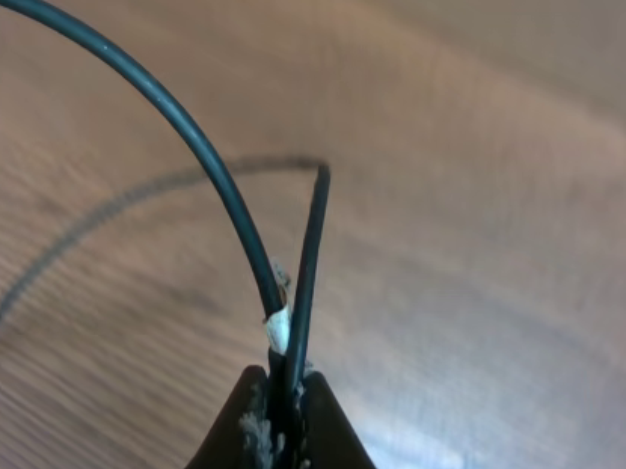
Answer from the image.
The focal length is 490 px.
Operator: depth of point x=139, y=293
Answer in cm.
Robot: ~26.2 centimetres.
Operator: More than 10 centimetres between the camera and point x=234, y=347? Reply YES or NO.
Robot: YES.
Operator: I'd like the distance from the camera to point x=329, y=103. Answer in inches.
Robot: ~12.6 inches.
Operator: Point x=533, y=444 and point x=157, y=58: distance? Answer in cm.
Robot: ~31.9 centimetres.
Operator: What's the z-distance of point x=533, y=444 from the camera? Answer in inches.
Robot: ~10.1 inches.
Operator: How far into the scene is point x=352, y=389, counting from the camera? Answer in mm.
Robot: ~257 millimetres.
